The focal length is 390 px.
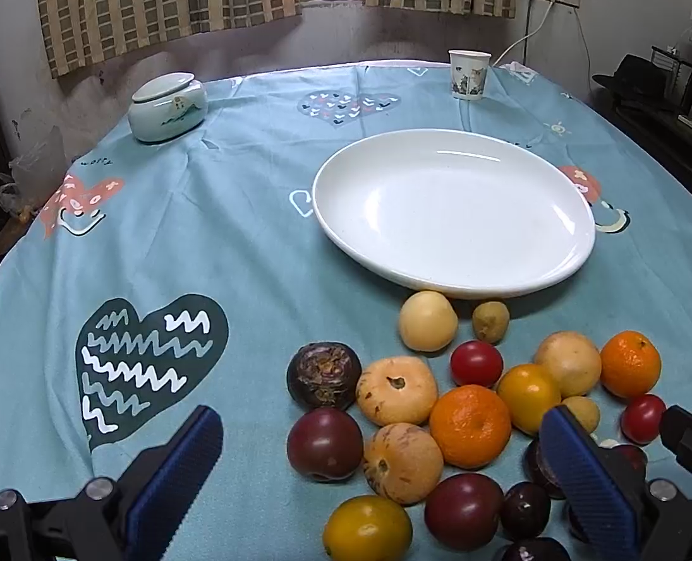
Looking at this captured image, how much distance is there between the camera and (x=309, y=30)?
1051mm

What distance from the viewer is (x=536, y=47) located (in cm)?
106.5

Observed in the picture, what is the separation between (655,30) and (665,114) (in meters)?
0.484

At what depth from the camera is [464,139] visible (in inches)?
16.16

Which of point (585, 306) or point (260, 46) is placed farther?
point (260, 46)

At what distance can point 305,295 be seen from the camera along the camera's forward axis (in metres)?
0.293

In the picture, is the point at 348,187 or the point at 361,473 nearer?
the point at 361,473

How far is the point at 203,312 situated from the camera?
285mm

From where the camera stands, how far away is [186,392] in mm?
235

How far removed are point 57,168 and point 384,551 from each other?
125.2 cm

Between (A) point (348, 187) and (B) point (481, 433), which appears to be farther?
(A) point (348, 187)

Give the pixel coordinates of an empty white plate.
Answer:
[570, 250]

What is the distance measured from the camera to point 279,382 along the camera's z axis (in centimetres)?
23.9

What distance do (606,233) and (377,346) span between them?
26.7cm

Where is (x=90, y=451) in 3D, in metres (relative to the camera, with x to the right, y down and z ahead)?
(-0.169, 0.107, 0.194)

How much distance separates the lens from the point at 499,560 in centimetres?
14.7

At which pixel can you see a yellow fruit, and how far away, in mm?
(368,532), 145 mm

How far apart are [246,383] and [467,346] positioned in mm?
141

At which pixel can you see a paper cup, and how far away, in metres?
(467, 75), 0.560 metres

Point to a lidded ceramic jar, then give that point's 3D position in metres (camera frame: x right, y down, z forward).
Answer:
(167, 106), at (-0.274, -0.264, 0.505)

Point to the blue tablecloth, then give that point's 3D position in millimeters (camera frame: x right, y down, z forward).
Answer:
(228, 250), at (-105, -27, 336)

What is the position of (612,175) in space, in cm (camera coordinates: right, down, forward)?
(33.5, -14.0, 39.7)
